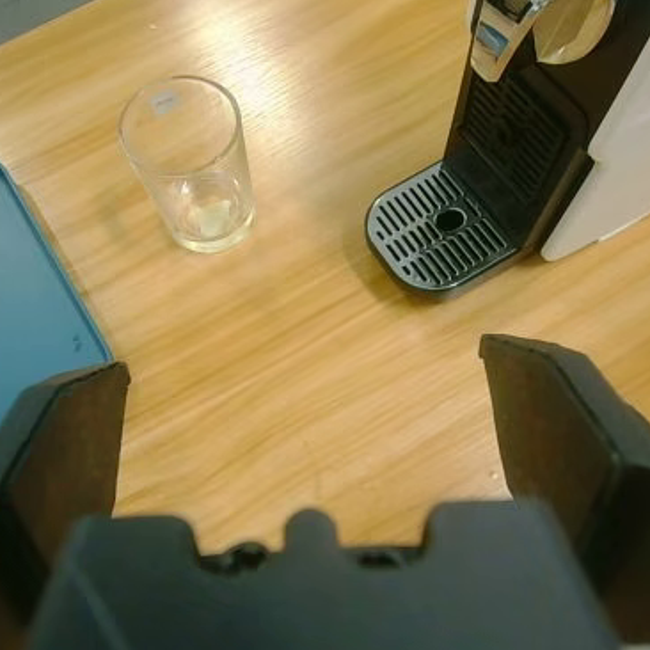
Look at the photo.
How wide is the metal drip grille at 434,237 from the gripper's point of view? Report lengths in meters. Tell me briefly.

About 0.072 metres.

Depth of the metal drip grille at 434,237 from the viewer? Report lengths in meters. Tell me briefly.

0.340 metres from the camera.

